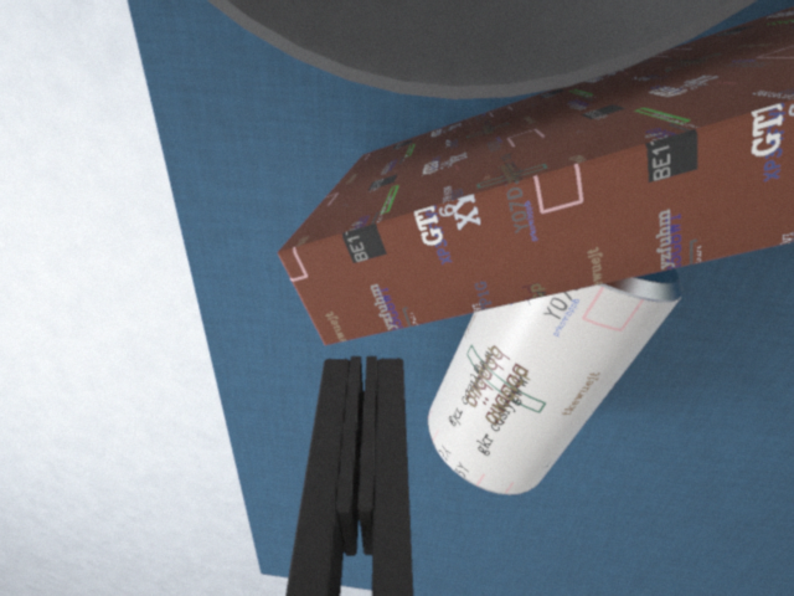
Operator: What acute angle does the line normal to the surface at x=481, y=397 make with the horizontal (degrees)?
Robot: 47°
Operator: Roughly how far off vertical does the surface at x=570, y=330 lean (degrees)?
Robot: 73°
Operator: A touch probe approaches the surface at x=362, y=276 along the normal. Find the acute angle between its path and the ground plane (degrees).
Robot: 90°
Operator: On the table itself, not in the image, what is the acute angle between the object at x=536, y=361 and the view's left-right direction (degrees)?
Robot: 74°
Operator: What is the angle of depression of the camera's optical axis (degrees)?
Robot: 59°
